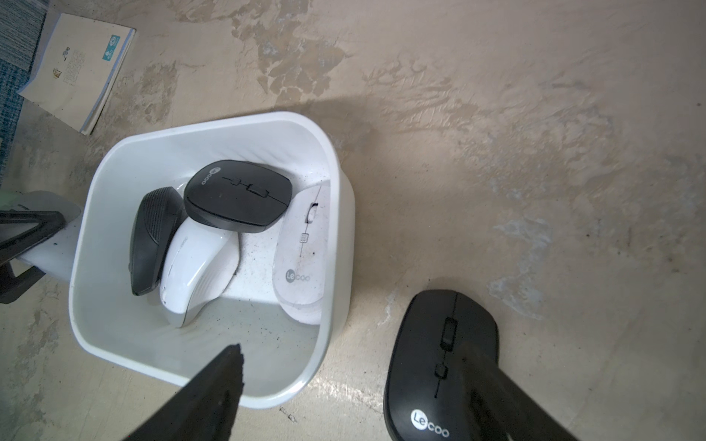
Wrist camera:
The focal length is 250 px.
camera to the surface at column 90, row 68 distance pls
roughly 39.3 cm
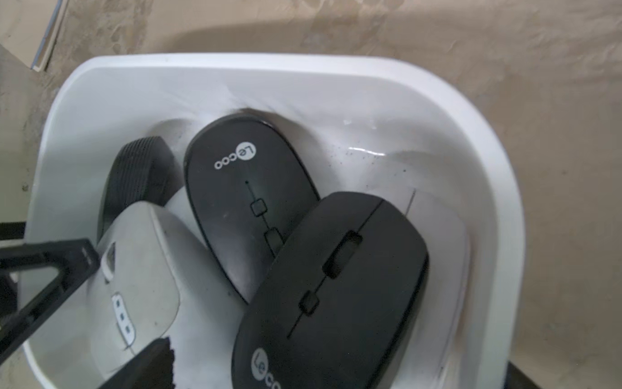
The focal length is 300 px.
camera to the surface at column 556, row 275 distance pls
roughly 12.4 cm
